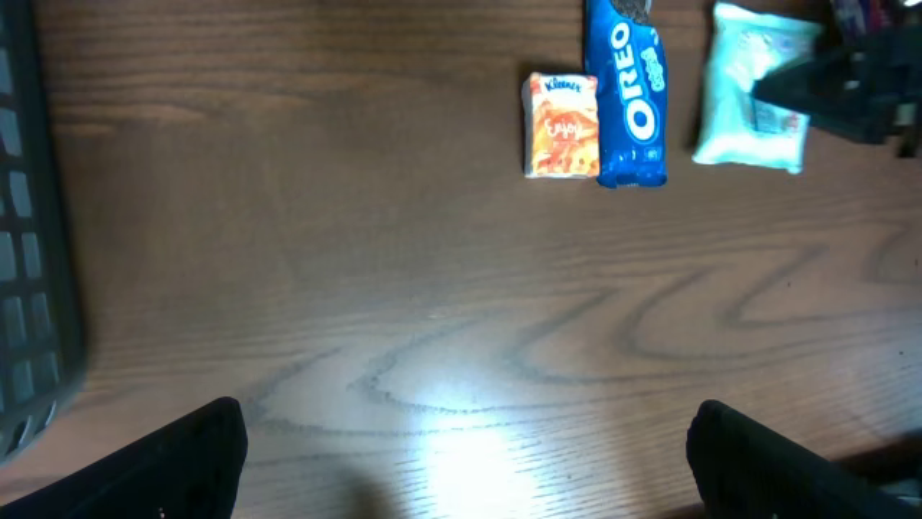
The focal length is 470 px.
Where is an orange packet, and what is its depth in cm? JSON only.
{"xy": [558, 95], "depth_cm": 33.7}
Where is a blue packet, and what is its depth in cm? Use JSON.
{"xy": [625, 56], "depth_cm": 33.9}
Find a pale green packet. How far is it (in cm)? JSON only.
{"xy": [754, 131], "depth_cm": 36.9}
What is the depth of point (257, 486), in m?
0.345
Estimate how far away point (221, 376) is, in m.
0.338
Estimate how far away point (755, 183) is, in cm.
40.1
